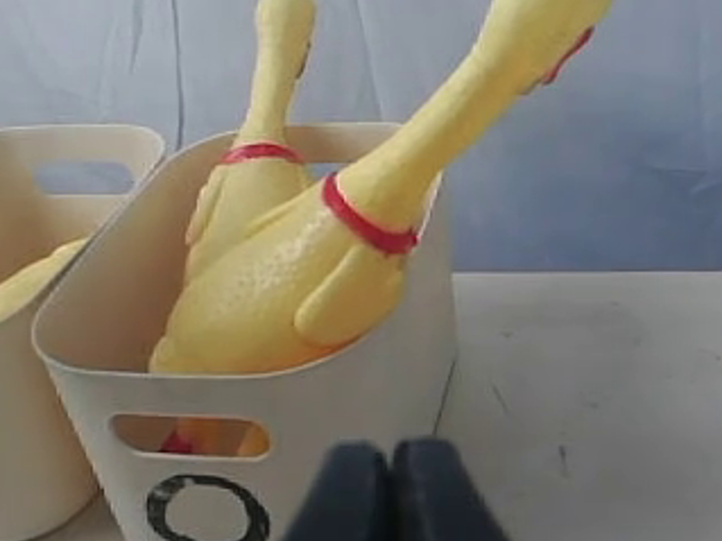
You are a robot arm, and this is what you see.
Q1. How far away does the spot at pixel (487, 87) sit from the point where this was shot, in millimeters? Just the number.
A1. 458

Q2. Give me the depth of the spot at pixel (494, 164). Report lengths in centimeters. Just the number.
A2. 89.4

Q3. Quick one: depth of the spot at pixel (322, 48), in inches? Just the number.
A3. 34.2

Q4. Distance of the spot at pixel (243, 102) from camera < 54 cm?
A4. No.

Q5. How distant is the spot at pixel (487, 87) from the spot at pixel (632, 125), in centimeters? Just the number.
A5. 41.2

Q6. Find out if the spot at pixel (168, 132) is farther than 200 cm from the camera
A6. No.

